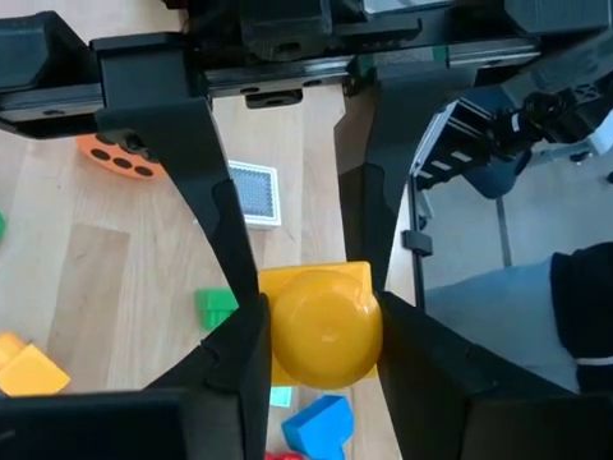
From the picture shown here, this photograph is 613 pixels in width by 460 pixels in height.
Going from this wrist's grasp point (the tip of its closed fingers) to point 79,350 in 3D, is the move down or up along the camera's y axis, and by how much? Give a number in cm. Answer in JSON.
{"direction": "down", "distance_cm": 7.6}

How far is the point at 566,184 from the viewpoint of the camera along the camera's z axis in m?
3.010

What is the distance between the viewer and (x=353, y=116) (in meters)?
0.134

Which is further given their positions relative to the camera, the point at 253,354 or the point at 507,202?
the point at 507,202

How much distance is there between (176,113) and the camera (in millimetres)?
106

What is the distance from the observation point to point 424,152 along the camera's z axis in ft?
2.023

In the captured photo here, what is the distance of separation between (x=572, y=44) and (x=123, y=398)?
0.490 ft

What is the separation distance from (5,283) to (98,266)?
0.222ft

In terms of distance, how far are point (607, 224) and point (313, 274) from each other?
12.617 feet

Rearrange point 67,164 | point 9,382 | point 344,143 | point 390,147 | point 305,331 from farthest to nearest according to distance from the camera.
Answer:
point 67,164
point 9,382
point 344,143
point 390,147
point 305,331

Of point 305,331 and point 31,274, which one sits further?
point 31,274

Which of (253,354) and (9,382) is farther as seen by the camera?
(9,382)

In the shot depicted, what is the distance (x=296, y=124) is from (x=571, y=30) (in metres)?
0.425

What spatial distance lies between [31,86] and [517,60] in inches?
5.68

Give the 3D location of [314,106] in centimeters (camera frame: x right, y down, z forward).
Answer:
(1.0, -16.3, 54.9)

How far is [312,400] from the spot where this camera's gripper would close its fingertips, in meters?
0.351

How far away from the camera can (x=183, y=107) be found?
10.5 centimetres

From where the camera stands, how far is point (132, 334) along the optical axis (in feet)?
1.124

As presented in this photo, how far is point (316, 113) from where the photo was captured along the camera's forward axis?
1.796 feet

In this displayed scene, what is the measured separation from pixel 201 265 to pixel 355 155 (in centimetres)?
29.6

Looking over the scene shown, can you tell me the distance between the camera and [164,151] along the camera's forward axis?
4.40 inches

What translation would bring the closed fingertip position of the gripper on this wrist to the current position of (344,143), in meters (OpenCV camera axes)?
(0.009, -0.050, 0.035)

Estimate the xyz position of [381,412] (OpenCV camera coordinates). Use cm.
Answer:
(8.4, 20.6, 47.0)

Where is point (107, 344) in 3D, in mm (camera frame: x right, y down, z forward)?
(-163, 94, 329)

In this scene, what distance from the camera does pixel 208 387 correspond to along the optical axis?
5.9 cm

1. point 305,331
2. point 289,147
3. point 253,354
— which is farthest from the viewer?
point 289,147

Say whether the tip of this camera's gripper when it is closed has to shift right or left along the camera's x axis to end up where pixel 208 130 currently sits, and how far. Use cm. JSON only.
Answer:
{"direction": "left", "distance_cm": 3.0}
